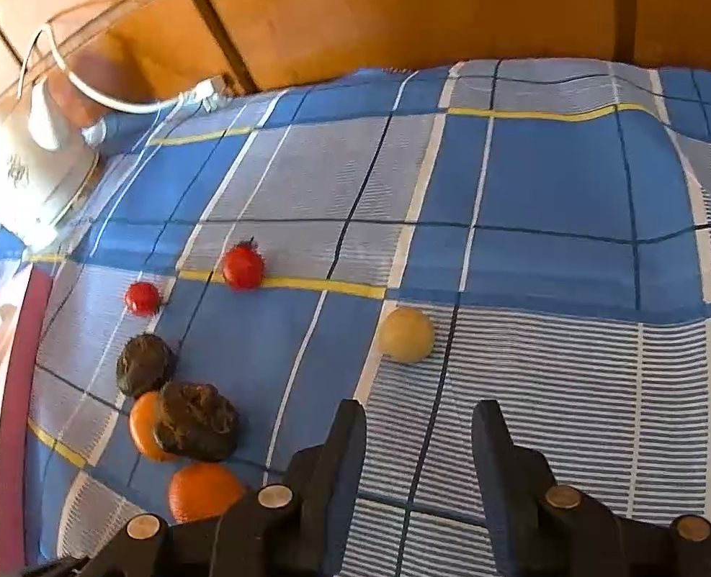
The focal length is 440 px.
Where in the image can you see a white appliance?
(32, 166)

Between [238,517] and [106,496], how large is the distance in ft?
0.758

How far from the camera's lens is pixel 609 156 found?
23.9cm

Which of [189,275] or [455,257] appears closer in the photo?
[455,257]

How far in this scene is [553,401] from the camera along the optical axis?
0.182m

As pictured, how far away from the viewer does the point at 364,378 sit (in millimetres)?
222

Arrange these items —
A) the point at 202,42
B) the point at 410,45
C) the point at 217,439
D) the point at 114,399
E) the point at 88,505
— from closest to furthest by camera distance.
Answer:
the point at 217,439, the point at 88,505, the point at 114,399, the point at 410,45, the point at 202,42

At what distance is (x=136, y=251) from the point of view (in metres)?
0.351

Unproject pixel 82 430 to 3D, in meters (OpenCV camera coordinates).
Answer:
(-0.203, 0.100, 0.267)

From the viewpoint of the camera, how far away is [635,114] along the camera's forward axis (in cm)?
23.8

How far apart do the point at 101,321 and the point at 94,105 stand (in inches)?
16.32

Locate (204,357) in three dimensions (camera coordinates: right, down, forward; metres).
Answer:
(-0.095, 0.042, 0.265)

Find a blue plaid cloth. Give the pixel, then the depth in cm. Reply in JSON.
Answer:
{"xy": [573, 195], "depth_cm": 23.6}

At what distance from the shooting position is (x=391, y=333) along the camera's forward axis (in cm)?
21.3

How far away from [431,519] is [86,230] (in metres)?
0.423

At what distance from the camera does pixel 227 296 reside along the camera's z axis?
28.6cm

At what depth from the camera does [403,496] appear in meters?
0.182

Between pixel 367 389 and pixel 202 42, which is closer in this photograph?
pixel 367 389

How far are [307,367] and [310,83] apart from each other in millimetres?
328
